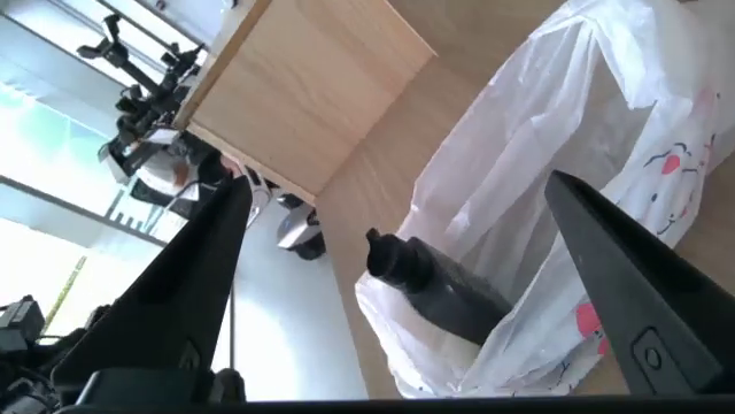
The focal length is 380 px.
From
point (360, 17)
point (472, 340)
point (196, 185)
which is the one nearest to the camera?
point (472, 340)

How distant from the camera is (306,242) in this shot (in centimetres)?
203.7

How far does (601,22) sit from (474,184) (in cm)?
17.2

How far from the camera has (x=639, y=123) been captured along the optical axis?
29.1 centimetres

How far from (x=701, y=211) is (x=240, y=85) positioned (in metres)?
0.58

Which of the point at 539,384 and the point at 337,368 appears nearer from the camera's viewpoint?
the point at 539,384

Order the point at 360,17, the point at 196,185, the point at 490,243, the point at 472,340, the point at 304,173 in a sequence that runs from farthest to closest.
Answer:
the point at 196,185 → the point at 304,173 → the point at 360,17 → the point at 490,243 → the point at 472,340

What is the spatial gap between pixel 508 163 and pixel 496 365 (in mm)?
200

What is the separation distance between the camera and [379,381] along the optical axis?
0.39 meters

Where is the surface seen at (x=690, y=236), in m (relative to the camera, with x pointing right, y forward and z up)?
(0.220, 0.251, -0.021)

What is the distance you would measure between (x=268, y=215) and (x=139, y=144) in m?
1.59

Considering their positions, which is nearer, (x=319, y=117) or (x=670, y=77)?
(x=670, y=77)

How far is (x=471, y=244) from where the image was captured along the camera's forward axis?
14.08 inches

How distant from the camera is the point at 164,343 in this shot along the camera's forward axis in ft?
0.23

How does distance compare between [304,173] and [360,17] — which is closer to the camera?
[360,17]

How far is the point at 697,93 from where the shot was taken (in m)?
0.20

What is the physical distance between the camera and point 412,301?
0.871 ft

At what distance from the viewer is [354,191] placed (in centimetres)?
61.4

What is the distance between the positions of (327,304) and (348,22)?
59.72 inches

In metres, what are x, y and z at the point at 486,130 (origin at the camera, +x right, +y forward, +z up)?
(0.123, 0.381, 0.077)

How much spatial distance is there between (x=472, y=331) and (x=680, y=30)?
0.23 m

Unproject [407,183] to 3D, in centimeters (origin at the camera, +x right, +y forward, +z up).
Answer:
(5.7, 51.6, 3.1)

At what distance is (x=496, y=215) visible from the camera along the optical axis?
1.156 ft
